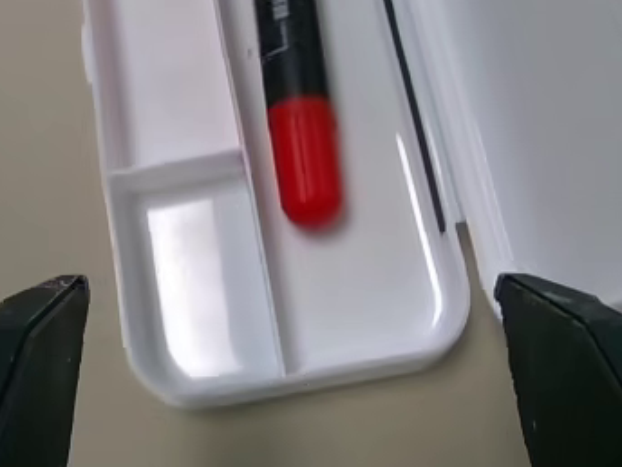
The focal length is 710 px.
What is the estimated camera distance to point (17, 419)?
82 mm

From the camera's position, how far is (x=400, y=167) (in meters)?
0.189

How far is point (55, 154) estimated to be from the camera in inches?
7.75

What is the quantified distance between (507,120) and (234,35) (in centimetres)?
8.2

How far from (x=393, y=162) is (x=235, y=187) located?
0.042m

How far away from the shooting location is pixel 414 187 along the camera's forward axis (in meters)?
0.188

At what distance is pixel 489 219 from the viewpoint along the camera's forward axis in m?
0.172

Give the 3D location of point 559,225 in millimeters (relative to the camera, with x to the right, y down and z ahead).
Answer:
(50, -2, 151)

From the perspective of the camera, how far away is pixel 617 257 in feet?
0.446

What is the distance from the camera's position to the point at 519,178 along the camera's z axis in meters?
0.163

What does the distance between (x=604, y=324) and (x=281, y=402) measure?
3.79 inches

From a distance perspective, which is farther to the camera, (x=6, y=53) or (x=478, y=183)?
(x=6, y=53)

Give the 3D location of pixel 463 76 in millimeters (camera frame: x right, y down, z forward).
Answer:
(37, -38, 182)

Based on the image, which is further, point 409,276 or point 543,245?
point 409,276

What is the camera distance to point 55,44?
207 mm

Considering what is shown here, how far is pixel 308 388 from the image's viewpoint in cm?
17.6

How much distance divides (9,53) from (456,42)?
0.419ft

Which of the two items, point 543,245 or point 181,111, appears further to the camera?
point 181,111

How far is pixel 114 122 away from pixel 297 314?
7.4 centimetres

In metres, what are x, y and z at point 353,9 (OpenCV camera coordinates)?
(0.011, -0.062, 0.204)

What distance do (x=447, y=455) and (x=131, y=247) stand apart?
96mm
